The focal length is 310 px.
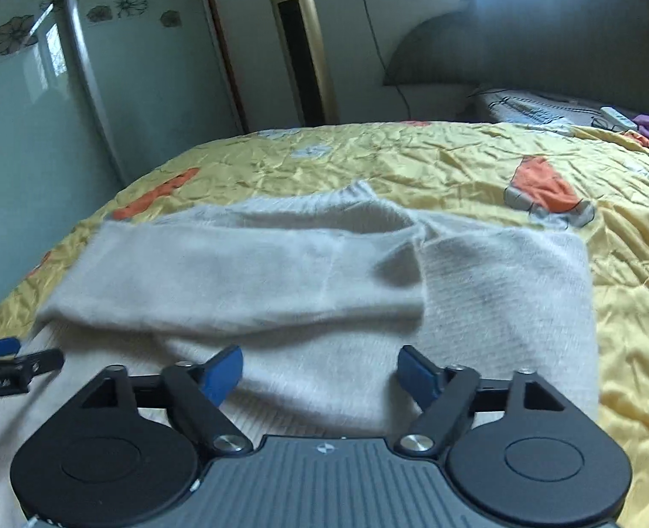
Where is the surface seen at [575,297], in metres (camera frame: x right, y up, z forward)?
(0.138, -0.017, 0.135)

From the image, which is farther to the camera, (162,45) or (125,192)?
(162,45)

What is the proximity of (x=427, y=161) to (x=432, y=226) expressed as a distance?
0.209 metres

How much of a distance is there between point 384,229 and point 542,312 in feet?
0.478

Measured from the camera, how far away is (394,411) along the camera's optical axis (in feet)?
0.441

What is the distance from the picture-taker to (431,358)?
0.152 metres

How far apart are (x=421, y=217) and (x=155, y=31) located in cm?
131.8

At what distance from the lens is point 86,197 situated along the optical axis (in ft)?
2.595

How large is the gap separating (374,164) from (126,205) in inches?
17.48

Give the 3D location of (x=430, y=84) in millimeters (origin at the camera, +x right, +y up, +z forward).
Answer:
(446, 757, 1137)

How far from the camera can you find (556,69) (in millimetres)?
882

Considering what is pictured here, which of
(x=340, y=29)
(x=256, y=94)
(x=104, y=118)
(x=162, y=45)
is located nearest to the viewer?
(x=104, y=118)

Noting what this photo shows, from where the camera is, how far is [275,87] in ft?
4.509

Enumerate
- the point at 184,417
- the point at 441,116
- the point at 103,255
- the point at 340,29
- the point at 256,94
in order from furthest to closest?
the point at 256,94 → the point at 441,116 → the point at 340,29 → the point at 103,255 → the point at 184,417

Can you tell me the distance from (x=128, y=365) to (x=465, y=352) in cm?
22.3

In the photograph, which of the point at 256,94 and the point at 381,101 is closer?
the point at 381,101

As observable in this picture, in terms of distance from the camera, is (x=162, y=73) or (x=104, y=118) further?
(x=162, y=73)

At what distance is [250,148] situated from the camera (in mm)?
616

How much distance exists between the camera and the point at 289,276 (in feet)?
0.721

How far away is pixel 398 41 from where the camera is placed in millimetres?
1057

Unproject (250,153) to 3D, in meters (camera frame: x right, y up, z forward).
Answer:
(-0.145, 0.217, 0.588)

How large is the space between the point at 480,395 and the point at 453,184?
30.0cm

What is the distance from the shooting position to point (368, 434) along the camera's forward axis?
5.10 inches
